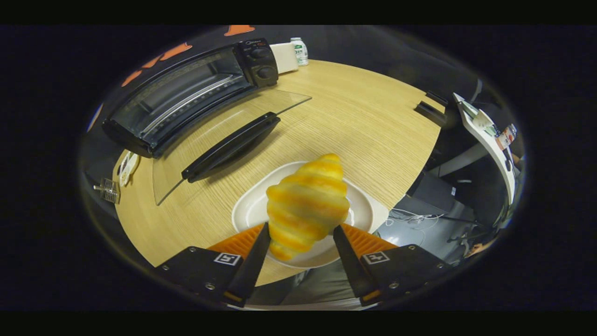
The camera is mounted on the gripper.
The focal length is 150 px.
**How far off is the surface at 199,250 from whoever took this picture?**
72 mm

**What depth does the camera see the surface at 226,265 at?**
64 mm

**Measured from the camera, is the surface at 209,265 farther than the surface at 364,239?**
No

